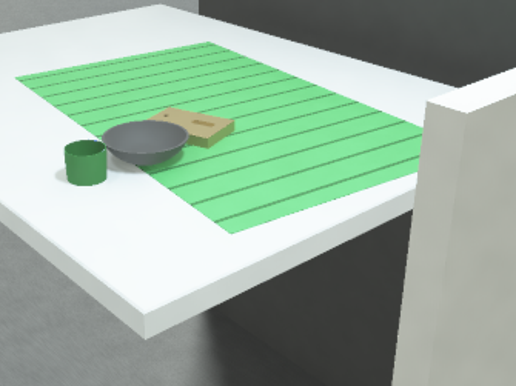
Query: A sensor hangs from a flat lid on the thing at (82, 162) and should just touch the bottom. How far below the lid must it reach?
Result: 33 millimeters
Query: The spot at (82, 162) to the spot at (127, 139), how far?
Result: 108 millimeters
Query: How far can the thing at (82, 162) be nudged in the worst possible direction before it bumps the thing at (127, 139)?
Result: 7 millimeters
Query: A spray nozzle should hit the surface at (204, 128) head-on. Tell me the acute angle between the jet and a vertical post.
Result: 2°
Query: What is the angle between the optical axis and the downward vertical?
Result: 63°
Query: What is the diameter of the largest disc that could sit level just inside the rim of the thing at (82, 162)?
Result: 43 millimeters
